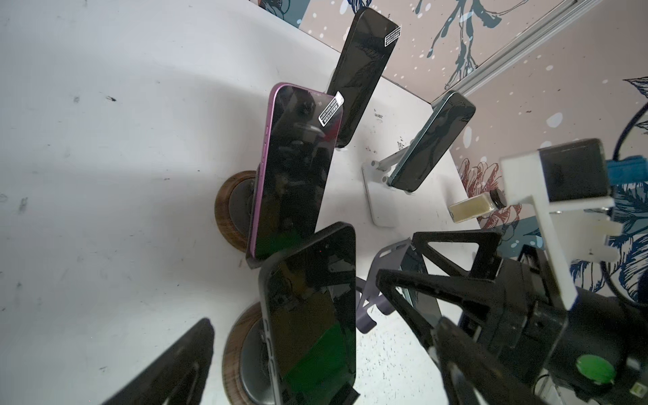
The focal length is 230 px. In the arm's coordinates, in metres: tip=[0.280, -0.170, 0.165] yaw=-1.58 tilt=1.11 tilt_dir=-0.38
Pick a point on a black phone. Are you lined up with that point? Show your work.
Black phone: pixel (307, 276)
Spot straight below the gripper: (281, 328)
Gap right in the image: about 0.009 m
Gap up in the image: about 0.024 m
Image right, in the arm's axes = (cos(yaw), sin(yaw)) = (cos(-1.58), sin(-1.58)) = (-0.009, -1.000)
Image up, in the arm's axes = (-sin(yaw), cos(yaw)) = (1.000, -0.009)
Move = gap right * image right + gap up * image up = 0.009 * (-0.009, -1.000) + 0.024 * (1.000, -0.009) = (0.024, -0.009) m
Target = tip + move = (0.280, -0.170) + (0.024, -0.009) = (0.304, -0.179) m
Length of the move = sqrt(0.024^2 + (-0.009)^2) = 0.026 m
Lined up (within 0.02 m)? 0.026 >= 0.02, so no
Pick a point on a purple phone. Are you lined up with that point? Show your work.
Purple phone: pixel (304, 113)
Spot straight below the gripper: (281, 328)
Gap right in the image: about 0.000 m
Gap up in the image: about 0.140 m
Image right, in the arm's axes = (cos(yaw), sin(yaw)) = (cos(-1.58), sin(-1.58)) = (-0.009, -1.000)
Image up, in the arm's axes = (-sin(yaw), cos(yaw)) = (1.000, -0.009)
Move = gap right * image right + gap up * image up = 0.000 * (-0.009, -1.000) + 0.140 * (1.000, -0.009) = (0.140, -0.001) m
Target = tip + move = (0.280, -0.170) + (0.140, -0.001) = (0.420, -0.171) m
Length of the move = sqrt(0.140^2 + (-0.001)^2) = 0.140 m
Lined up (within 0.02 m)? 0.140 >= 0.02, so no
